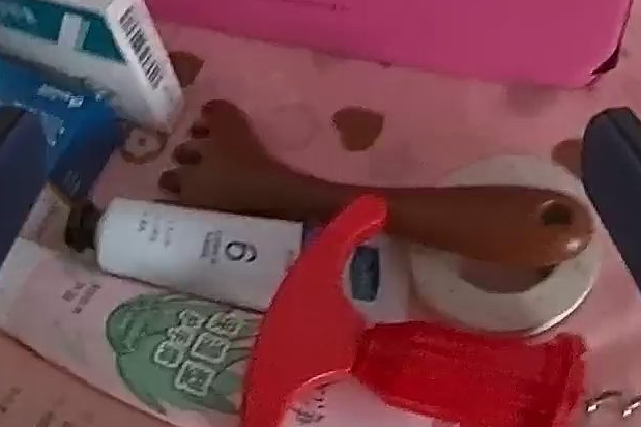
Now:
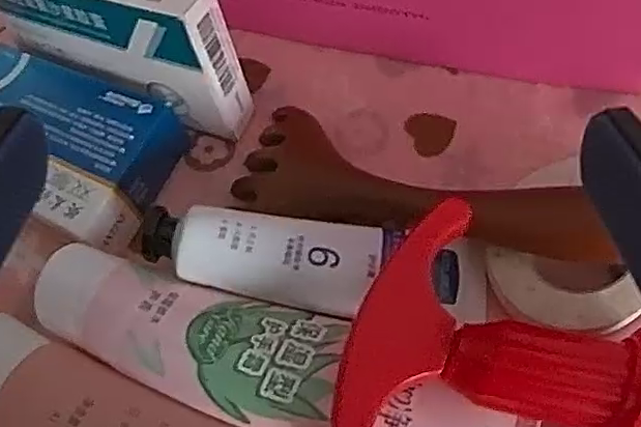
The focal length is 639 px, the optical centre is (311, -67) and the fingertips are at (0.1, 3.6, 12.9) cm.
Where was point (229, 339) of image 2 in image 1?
[147, 331]
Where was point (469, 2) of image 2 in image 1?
out of view
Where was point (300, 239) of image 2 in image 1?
[219, 233]
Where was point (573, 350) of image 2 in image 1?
[487, 353]
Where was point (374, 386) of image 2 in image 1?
[283, 381]
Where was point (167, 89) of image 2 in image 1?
[98, 83]
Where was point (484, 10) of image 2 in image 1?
[411, 4]
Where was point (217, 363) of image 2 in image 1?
[135, 354]
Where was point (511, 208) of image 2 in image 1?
[433, 206]
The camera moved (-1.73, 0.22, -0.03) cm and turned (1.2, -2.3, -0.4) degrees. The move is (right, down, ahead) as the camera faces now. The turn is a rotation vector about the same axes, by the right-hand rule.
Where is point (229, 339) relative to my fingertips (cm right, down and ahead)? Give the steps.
Match in image 1: (147, 331)
Lens distortion: too large to triangulate
Depth by eye ≈ 14.3 cm
Right of the camera ≈ -2.2 cm
Down from the camera ≈ 10.7 cm
Offset = (right, down, depth) − fingertips = (-2.2, 10.7, 14.3) − (0.1, 3.6, 12.9) = (-2.3, 7.1, 1.4) cm
Between the fingers? no
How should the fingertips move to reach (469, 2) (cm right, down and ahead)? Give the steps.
Match in image 1: out of view, so can't triangulate
Depth by eye ≈ 20.8 cm
Right of the camera ≈ 5.3 cm
Down from the camera ≈ 2.3 cm
Offset = (right, down, depth) − fingertips = (5.3, 2.3, 20.8) − (0.1, 3.6, 12.9) = (5.2, -1.3, 7.9) cm
Between the fingers? no
